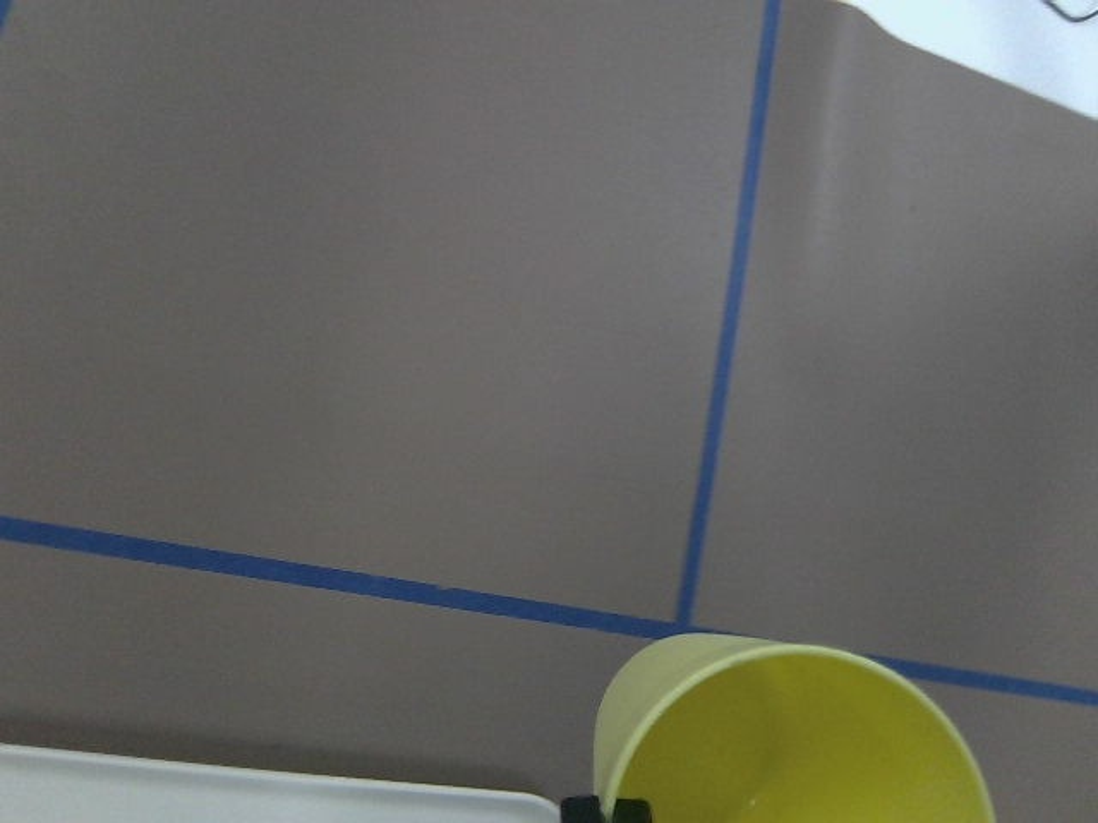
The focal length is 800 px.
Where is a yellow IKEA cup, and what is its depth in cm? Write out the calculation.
Position in the image: (810, 758)
Endpoints: (596, 728), (953, 728)
Apparent span = 953 - 596 = 357 px
True span: about 9.7 cm
Distance from the camera = focal length * true span / apparent span = 800 * 9.7 / 357 = 21.7 cm
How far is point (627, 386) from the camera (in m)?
0.44
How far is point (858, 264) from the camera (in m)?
0.50
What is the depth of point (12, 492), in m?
0.35
